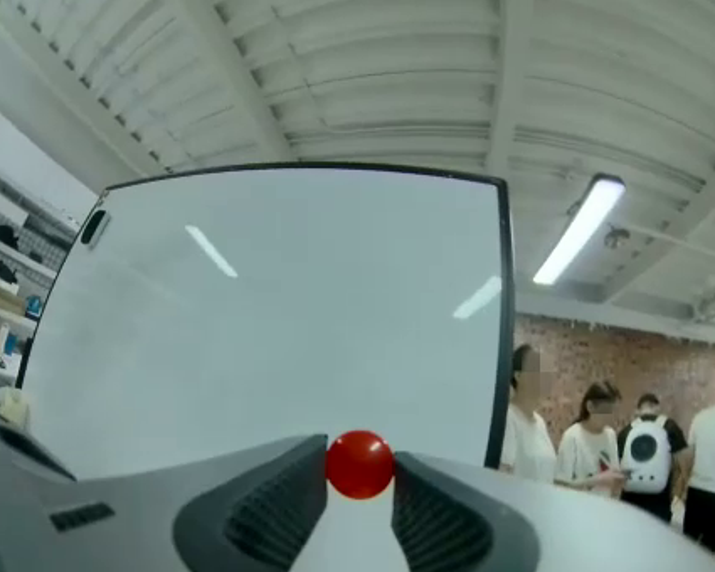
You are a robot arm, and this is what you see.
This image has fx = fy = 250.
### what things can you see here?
a whiteboard, a red ball, gripper fingers, a ceiling light, shelves and some people

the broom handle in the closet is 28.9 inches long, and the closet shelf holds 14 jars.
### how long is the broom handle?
28.9 inches

### What's the camera depth reading for the point at (359, 463) (m)?
~0.090 m

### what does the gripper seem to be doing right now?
it seems to be holding a round red thing between its fingers.

### The point at (359, 463) is how far from point (350, 481) (m)?
~0.010 m

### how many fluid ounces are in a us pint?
there are 16 fluid ounces in a us pint.

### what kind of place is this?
it looks like an indoor room with a white beamed ceiling and a brick wall at the back.

